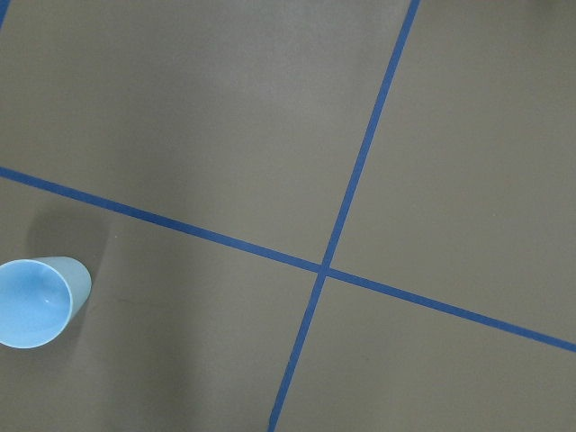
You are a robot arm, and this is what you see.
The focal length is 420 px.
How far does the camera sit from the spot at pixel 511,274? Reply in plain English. The spot at pixel 511,274 sits about 19.8in away.
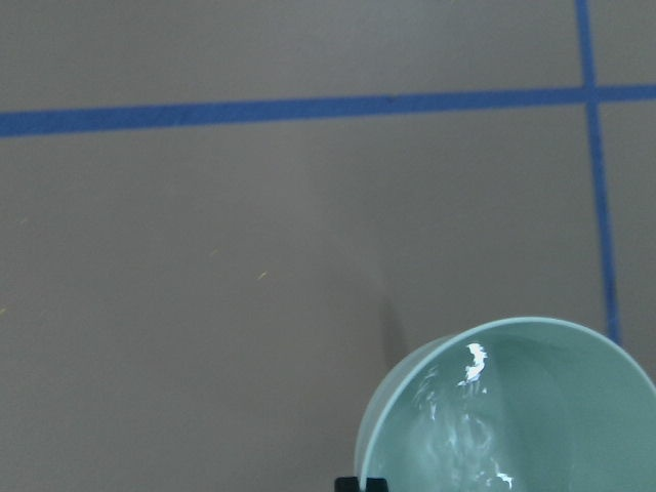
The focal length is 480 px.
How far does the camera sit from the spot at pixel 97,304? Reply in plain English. The spot at pixel 97,304 sits about 8.3in away.
